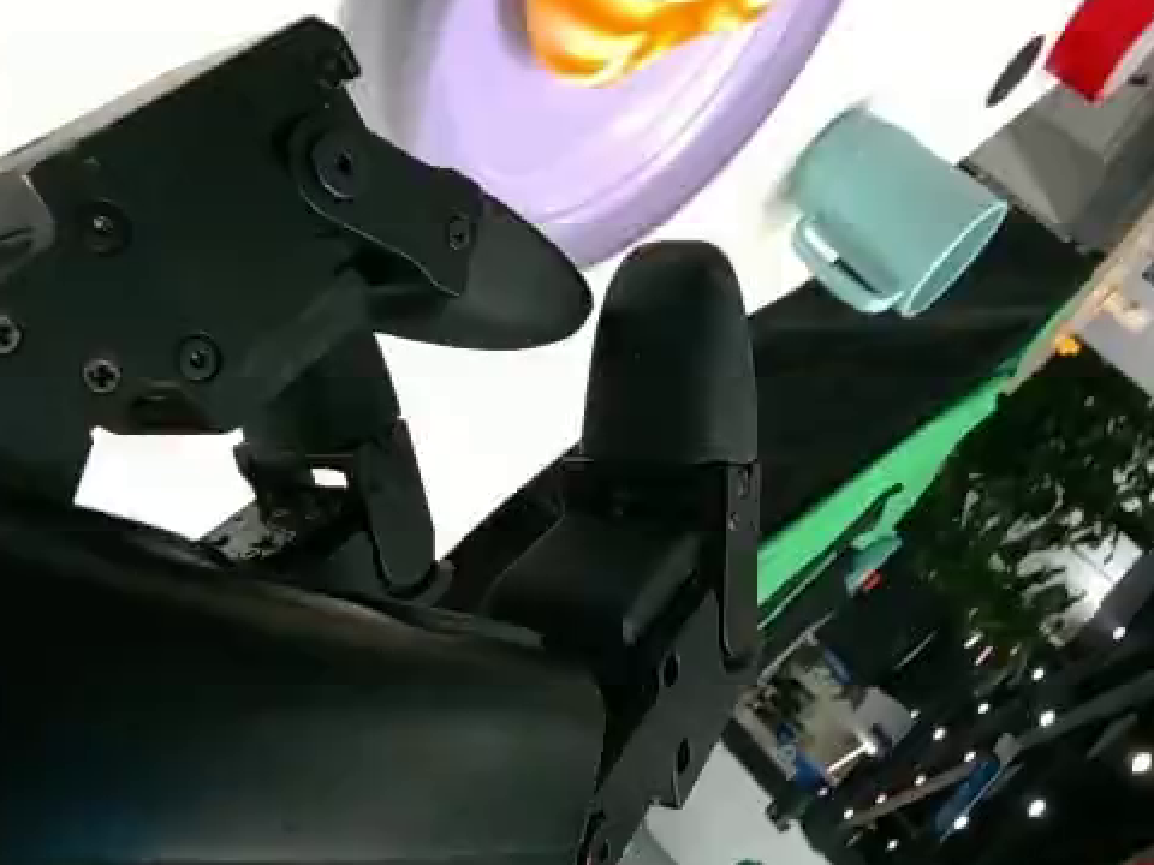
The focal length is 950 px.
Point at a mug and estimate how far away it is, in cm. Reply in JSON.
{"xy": [897, 219], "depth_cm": 47.5}
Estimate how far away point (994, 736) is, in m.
4.852
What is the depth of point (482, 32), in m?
0.256
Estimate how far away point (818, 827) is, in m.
0.781
